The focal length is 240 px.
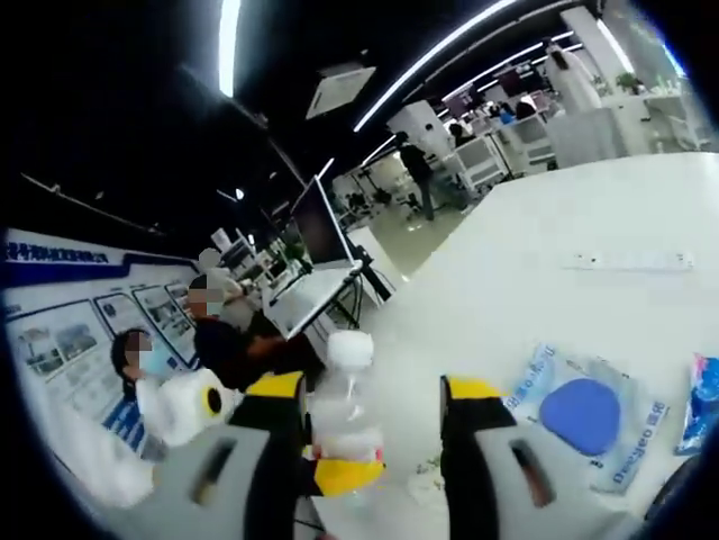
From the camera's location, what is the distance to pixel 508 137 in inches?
115.37

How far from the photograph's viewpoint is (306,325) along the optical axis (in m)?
0.518

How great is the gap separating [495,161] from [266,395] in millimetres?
3083

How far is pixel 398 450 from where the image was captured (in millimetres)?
260

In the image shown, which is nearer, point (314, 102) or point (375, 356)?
point (375, 356)

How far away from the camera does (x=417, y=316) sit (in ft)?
1.709

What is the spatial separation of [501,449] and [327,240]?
629mm

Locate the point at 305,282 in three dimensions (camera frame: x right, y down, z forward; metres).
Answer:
(-0.235, 0.035, 0.833)

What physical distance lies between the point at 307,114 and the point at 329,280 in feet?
10.835

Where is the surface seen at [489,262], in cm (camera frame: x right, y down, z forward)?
(28.3, -2.5, 50.9)

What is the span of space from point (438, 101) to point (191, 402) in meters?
6.449

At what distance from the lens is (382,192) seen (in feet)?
16.872

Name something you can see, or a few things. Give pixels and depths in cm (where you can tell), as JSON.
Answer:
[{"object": "blue-printed packet", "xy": [639, 432]}, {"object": "bottle", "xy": [343, 411]}, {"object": "table", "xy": [539, 259], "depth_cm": 39.3}]

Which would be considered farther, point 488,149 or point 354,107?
point 354,107

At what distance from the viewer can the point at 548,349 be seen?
22.1 centimetres

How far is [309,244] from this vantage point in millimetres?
798

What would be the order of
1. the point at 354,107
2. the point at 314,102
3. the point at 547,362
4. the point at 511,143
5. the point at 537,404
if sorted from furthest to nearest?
the point at 354,107 → the point at 511,143 → the point at 314,102 → the point at 547,362 → the point at 537,404

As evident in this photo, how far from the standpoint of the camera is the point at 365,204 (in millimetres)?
5372
